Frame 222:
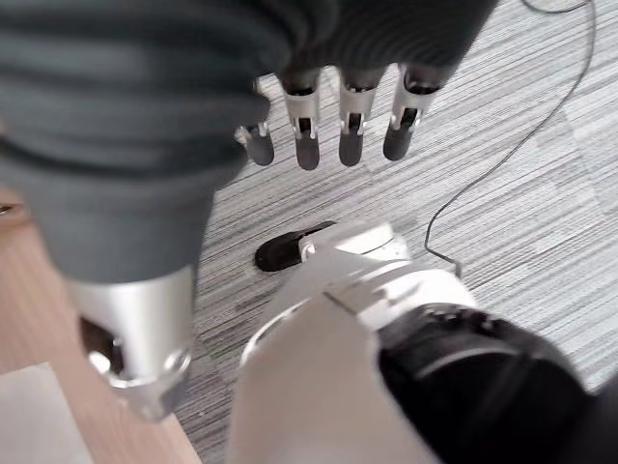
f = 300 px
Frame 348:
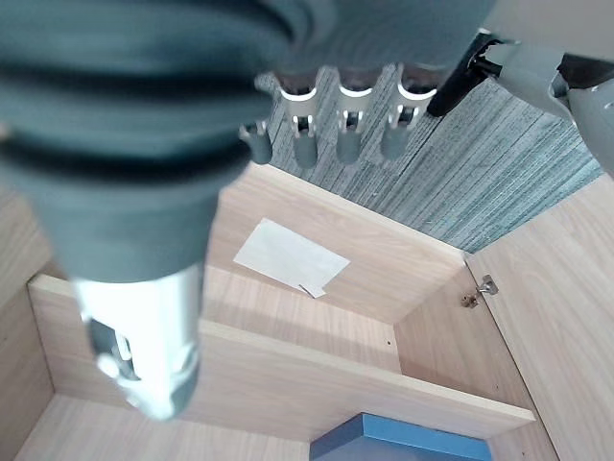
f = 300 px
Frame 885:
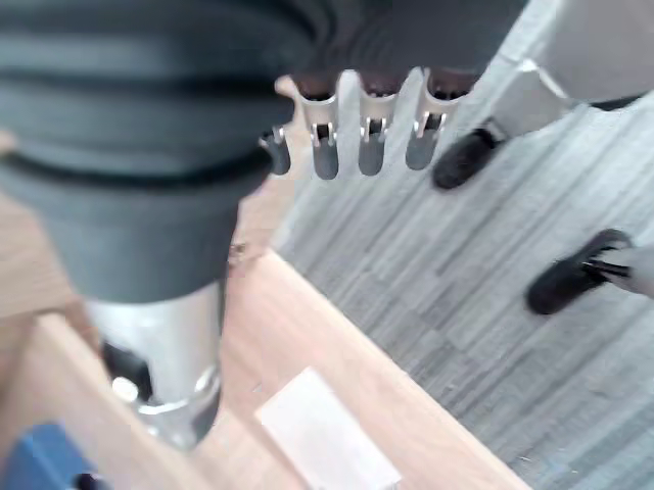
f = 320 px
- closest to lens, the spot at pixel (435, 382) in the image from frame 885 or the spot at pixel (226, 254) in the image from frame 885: the spot at pixel (226, 254) in the image from frame 885
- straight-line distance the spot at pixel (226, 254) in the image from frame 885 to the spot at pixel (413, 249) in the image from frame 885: 672 mm
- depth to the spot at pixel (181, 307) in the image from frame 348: 90 mm
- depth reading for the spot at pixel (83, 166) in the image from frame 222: 48 mm
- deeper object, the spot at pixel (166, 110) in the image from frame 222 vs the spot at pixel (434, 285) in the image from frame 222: the spot at pixel (434, 285) in the image from frame 222
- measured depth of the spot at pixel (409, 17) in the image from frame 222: 73 mm
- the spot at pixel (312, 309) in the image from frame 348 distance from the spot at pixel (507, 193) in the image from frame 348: 543 mm
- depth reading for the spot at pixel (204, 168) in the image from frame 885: 62 mm
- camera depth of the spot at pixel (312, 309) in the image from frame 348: 687 mm
